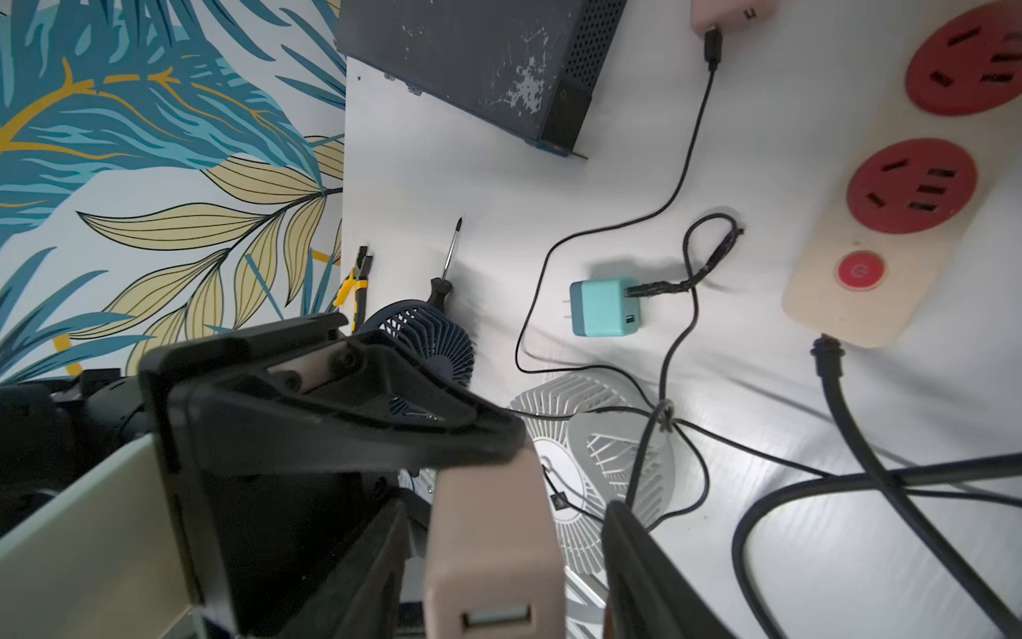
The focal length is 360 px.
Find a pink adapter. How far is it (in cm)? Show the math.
Pixel: (486, 514)
Endpoints: (428, 537), (557, 537)
Apparent size = 557 - 428 = 129 px
Actual size: about 2.5 cm
Depth = focal length * actual size / apparent size = 360 * 2.5 / 129 = 7.0 cm
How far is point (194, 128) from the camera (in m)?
0.556
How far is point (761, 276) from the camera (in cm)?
21.8
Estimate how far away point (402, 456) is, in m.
0.088
